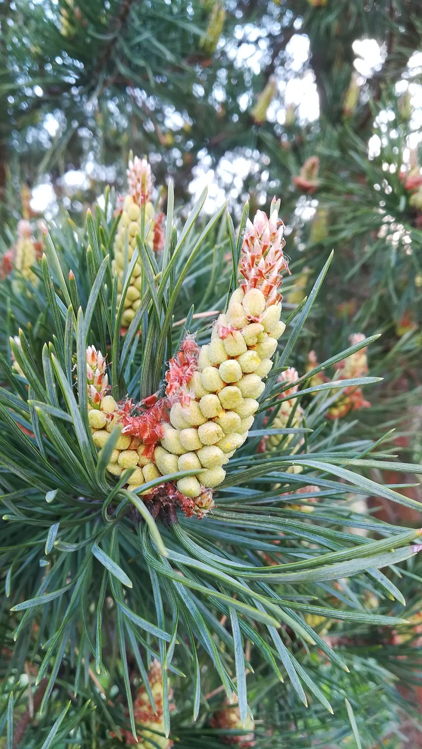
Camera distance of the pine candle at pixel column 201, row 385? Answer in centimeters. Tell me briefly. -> From the lens, the pine candle at pixel column 201, row 385 is about 11.4 cm away.
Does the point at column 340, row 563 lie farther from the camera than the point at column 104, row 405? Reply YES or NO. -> NO
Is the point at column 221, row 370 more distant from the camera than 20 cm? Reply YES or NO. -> NO
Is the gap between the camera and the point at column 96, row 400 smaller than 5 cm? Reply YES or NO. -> NO
